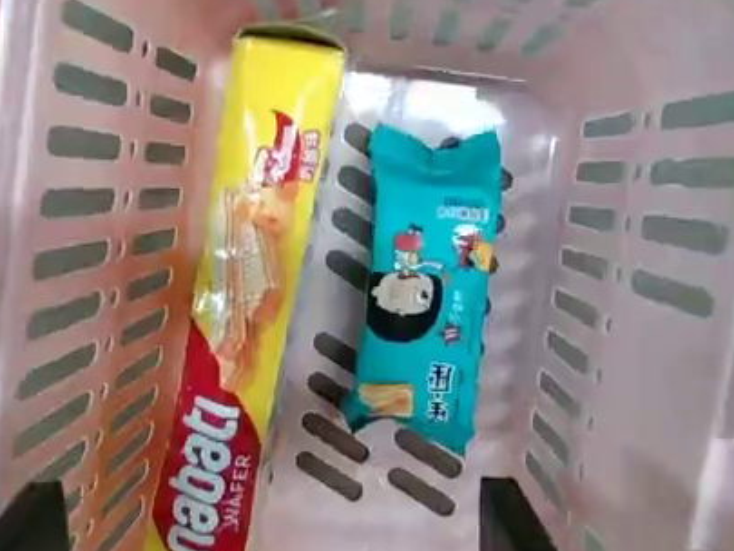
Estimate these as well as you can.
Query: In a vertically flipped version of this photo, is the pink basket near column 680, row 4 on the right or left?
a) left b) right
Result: b
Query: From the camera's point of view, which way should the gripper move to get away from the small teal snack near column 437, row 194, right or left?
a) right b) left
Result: b
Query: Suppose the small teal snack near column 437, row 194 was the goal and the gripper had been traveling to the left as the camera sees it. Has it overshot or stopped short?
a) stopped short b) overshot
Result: b
